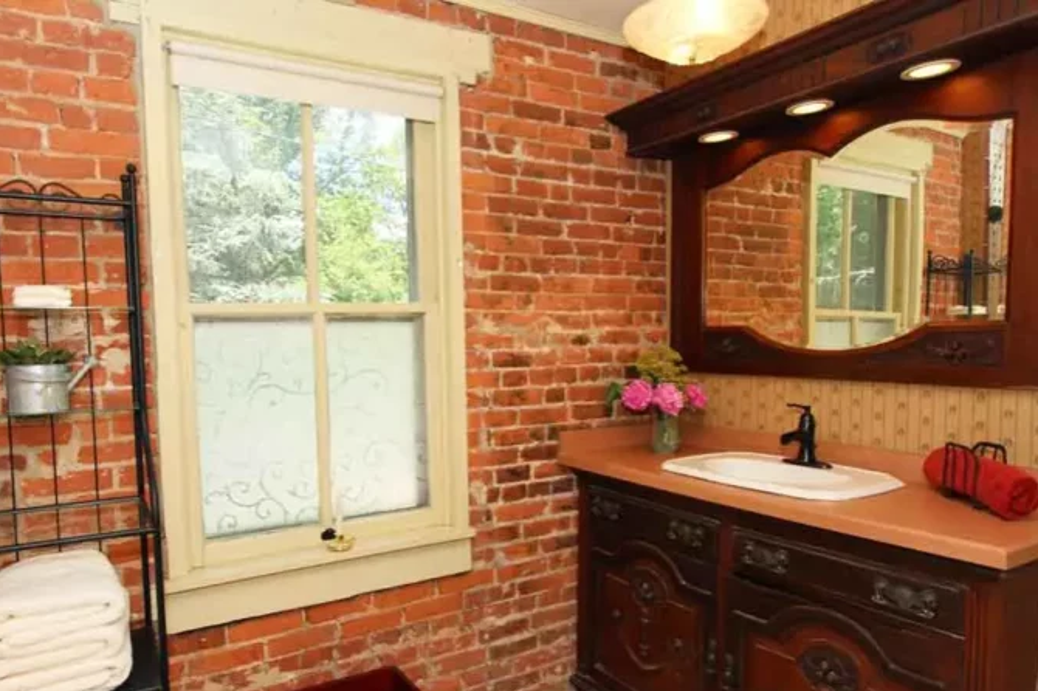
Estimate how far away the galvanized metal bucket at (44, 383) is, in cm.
177.1
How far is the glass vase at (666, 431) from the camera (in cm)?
278.9
